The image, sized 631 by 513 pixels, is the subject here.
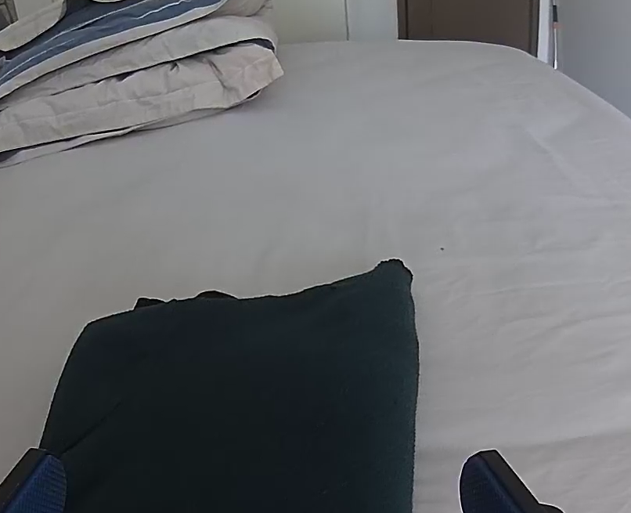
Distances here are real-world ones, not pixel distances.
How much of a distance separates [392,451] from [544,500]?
0.366ft

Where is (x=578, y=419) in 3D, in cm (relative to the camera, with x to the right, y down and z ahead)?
(19.6, 11.3, 29.9)

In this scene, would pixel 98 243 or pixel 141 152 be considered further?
pixel 141 152

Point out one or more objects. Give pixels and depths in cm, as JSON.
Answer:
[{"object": "bed", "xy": [589, 298], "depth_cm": 41.0}, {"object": "dark green garment", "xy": [244, 454], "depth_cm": 25.4}]

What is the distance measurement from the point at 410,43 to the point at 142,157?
1.08 meters

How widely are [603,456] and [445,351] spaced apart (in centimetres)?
15.3

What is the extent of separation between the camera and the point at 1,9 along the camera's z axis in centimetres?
146.4

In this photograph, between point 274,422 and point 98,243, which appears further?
point 98,243

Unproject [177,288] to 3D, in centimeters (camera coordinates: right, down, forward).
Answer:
(-13.6, 3.0, 45.8)

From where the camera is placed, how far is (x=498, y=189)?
598 mm

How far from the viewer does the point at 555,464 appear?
10.69 inches

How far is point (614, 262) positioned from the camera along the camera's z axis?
453 millimetres

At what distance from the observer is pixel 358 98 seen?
94.5 centimetres

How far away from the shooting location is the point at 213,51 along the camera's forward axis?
0.86m

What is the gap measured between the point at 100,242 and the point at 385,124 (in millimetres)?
511

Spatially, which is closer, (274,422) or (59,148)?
(274,422)

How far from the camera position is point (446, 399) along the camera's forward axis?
1.078ft

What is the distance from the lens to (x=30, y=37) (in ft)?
2.92
